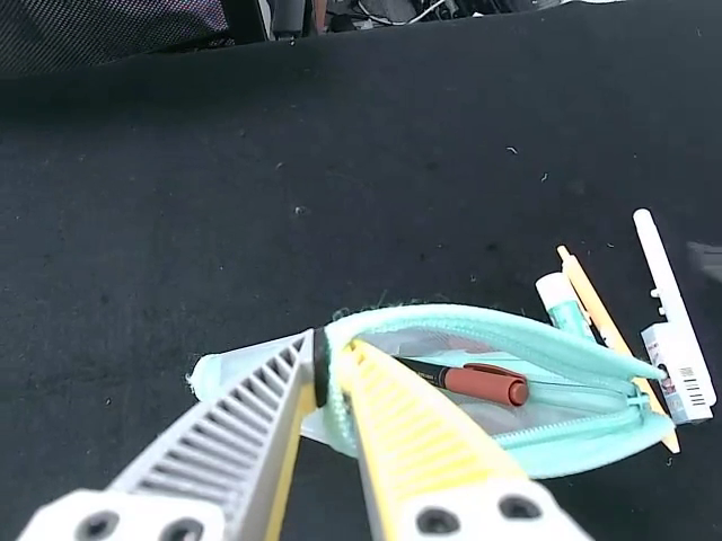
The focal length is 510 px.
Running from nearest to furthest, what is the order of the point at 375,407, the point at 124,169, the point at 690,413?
the point at 375,407, the point at 690,413, the point at 124,169

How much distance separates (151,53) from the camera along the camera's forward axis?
1.374ft

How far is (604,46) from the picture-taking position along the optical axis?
0.42m

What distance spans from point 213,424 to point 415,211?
0.28m

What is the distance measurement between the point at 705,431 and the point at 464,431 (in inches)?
11.42

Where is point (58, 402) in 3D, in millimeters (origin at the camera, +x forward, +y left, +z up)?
(304, 172, -82)

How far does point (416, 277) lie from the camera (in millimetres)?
338

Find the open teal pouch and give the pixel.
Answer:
(496, 325)

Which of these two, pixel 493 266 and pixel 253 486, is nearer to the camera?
pixel 253 486

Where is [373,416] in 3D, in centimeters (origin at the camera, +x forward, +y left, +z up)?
(10.3, -0.5, -3.1)

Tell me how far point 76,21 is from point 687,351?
512 mm

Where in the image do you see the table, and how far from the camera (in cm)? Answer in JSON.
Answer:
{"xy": [170, 203], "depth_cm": 35.9}

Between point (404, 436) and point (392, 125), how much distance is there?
0.32 m

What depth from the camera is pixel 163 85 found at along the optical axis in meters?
0.40

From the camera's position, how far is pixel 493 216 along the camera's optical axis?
1.171 ft

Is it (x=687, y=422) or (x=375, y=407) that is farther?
(x=687, y=422)

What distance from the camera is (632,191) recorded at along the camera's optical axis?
0.37 meters

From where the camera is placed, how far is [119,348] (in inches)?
12.49

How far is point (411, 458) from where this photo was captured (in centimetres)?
9.0

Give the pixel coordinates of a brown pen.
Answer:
(473, 384)
